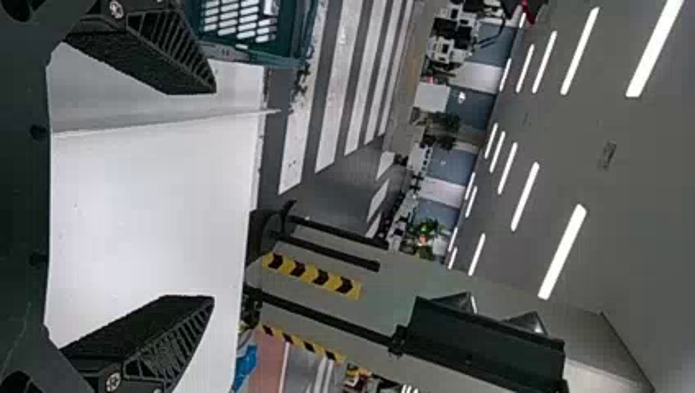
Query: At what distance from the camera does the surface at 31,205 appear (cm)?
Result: 13 cm
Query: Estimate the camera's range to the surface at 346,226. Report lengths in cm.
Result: 556 cm
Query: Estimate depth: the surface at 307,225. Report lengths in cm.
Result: 308 cm
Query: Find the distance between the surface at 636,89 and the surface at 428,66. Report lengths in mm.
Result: 6635 mm
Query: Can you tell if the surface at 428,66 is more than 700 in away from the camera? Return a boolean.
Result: false
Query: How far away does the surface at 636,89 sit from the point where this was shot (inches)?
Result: 132 in
